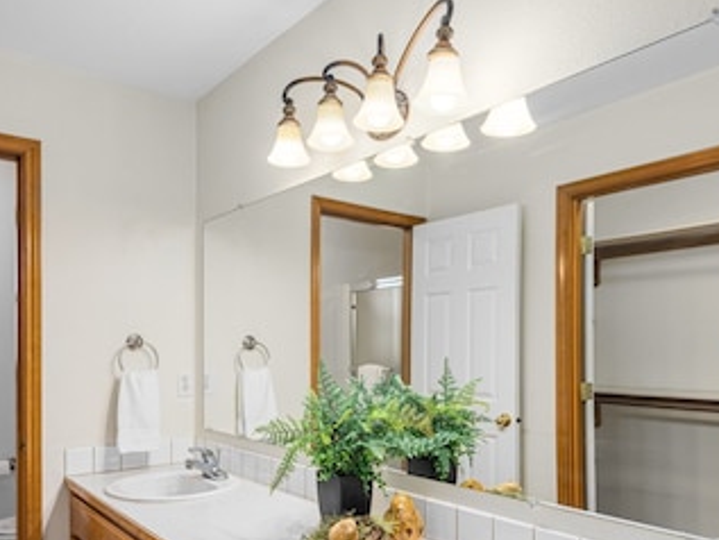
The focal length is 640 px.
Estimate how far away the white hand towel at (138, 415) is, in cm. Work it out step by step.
Edge pixels: (139, 369), (139, 452)
True size ≈ 33.4 cm
Apparent size = 452 − 369 = 83 px
Depth = focal length × true size / apparent size = 640 × 33.4 / 83 = 257.5 cm
